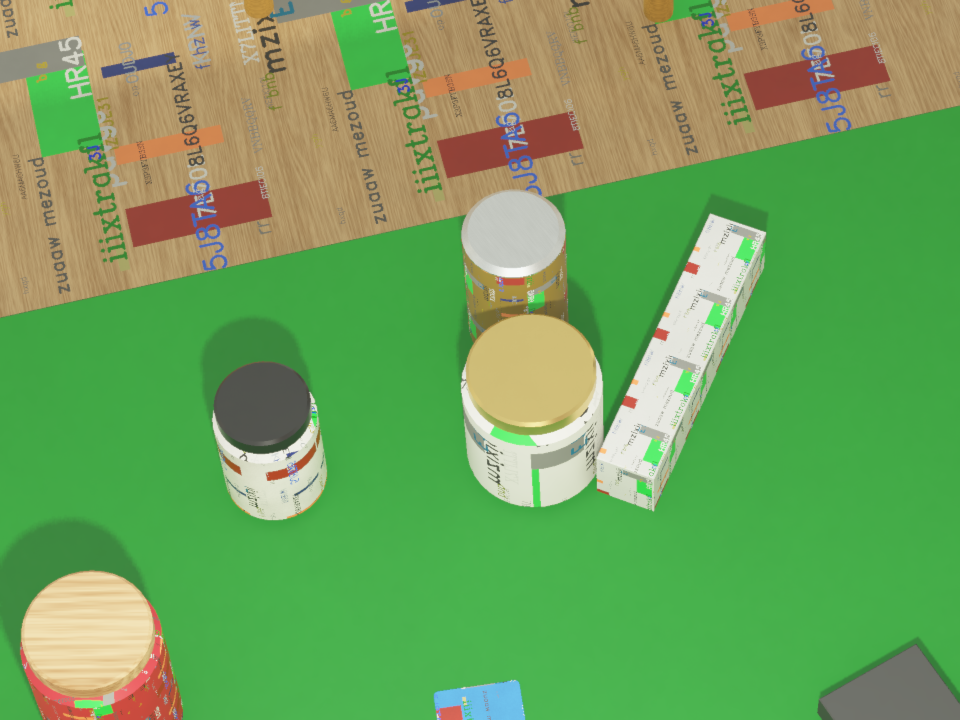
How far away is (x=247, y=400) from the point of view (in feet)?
6.80

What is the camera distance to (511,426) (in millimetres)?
2054

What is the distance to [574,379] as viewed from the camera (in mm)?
2064

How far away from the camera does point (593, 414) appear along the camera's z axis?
207.5 cm

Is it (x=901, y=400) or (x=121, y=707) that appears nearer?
(x=121, y=707)

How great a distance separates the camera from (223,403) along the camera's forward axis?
207.1cm

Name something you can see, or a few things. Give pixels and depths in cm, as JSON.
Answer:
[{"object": "box", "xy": [680, 362], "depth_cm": 213.9}, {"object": "can", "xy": [513, 259], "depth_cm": 209.3}]

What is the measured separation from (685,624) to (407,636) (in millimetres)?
176

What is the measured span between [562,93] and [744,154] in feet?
2.77

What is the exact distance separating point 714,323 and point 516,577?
0.689ft

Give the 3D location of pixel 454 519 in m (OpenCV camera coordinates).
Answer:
(-0.016, 0.103, 2.139)

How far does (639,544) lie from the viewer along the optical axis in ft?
6.97

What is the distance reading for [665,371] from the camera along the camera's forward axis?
7.007 ft

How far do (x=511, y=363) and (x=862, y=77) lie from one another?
1112mm

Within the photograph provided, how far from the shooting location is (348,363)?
220.1 cm

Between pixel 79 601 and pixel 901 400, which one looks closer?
pixel 79 601

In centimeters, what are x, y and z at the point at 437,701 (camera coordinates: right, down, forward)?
(-2.7, 21.3, 207.5)
